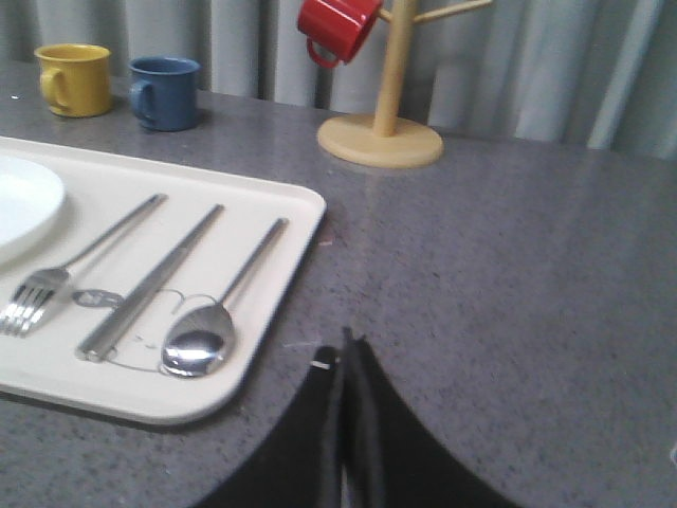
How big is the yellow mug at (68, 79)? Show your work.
True span ~ 7.5 cm
Opposite edges: (40, 81), (109, 78)
Span in the image = sqrt((109 - 40)**2 + (81 - 78)**2) = 69 px
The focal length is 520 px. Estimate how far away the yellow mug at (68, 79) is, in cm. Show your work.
Distance = focal length * true span / span in the image = 520 * 7.5 / 69 = 56.5 cm
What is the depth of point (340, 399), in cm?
8.9
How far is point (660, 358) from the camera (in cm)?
33.2
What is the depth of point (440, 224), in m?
0.456
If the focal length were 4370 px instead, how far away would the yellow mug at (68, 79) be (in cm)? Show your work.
Distance = focal length * true span / span in the image = 4370 * 7.5 / 69 = 475.0 cm
